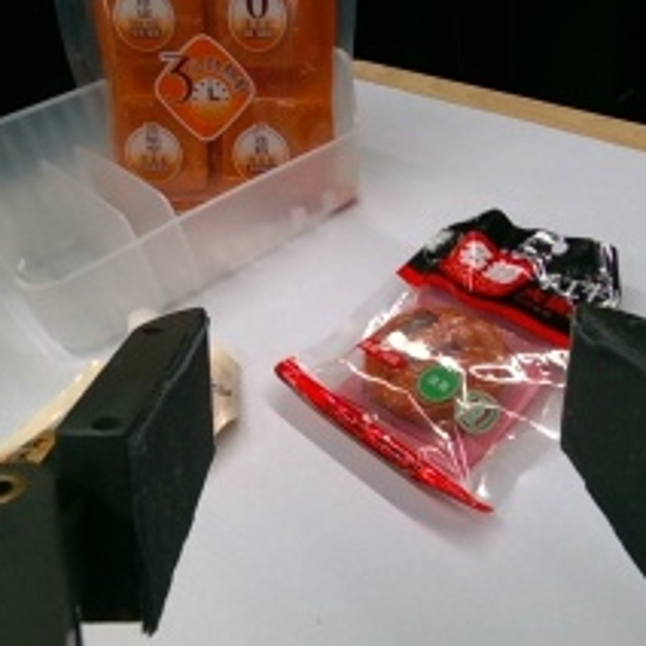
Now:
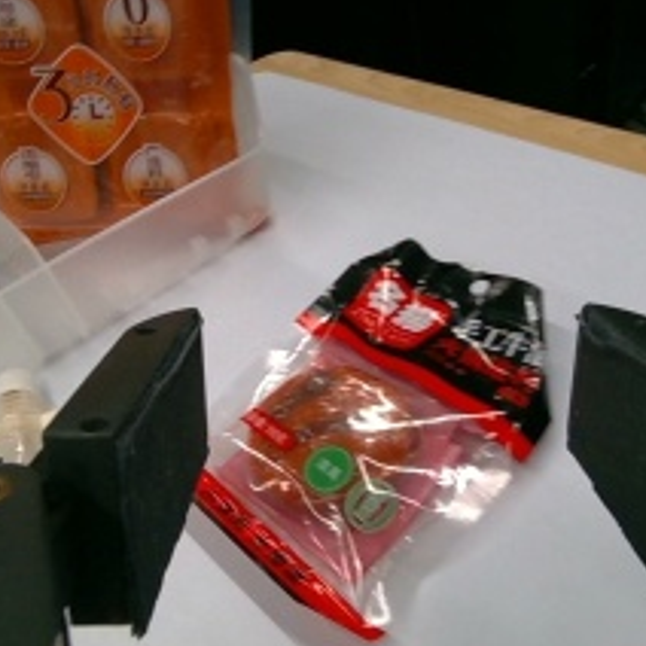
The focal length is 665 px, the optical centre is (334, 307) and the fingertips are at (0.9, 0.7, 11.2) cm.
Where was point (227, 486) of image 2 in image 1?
[346, 399]
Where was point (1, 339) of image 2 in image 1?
[129, 285]
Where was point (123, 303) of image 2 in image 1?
[231, 262]
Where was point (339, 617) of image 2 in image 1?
[453, 498]
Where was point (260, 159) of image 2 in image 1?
[351, 144]
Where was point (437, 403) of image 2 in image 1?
[529, 337]
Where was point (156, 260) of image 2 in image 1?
[260, 226]
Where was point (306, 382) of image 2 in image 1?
[412, 319]
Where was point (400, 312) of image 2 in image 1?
[489, 267]
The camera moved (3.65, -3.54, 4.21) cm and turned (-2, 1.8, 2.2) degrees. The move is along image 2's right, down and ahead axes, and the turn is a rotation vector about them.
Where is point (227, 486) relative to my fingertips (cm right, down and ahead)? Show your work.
In image 1: (346, 399)
Lens distortion: small
Without the rotation = (346, 399) rotated by (2, -1.8, -2.2) degrees = (328, 375)
Shift in y = 375 - 486 = -111 px
Pixels from centre = 375 - 307 = 68 px
Depth = (focal length * move down - pixels from centre * move ahead) / shift = (665 * (-3.54) - 68 * 4.21) / (-111) = (-2354.1 - 286.28) / (-111) = -2640.38 / (-111) = 23.8 cm
Right of the camera = (x - centre x) * depth / focal length = (227 - 334) * 23.8 / 665 = -3.8 cm
Down from the camera = (y - centre y) * depth / focal length = (486 - 307) * 23.8 / 665 = 6.4 cm
Offset = (right, down, depth) - fingertips = (-3.8, 6.4, 23.8) - (0.9, 0.7, 11.2) = (-4.7, 5.7, 12.6) cm
Between the fingers? no
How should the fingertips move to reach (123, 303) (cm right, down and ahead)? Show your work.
In image 1: (231, 262)
Lens distortion: small
Without the rotation = (231, 262) rotated by (2, -1.8, -2.2) degrees = (207, 243)
Shift in x = 207 - 123 = 84 px
Pixels from centre = 207 - 334 = -127 px
Depth = (focal length * move right - pixels from centre * move ahead) / shift = (665 * 3.65 - (-127) * 4.21) / 84 = (2427.25 - (-534.67)) / 84 = 2961.92 / 84 = 35.3 cm
Right of the camera = (x - centre x) * depth / focal length = (123 - 334) * 35.3 / 665 = -11.2 cm
Down from the camera = (y - centre y) * depth / focal length = (303 - 307) * 35.3 / 665 = -0.2 cm
Offset = (right, down, depth) - fingertips = (-11.2, -0.2, 35.3) - (0.9, 0.7, 11.2) = (-12.1, -0.9, 24.1) cm
Between the fingers? no
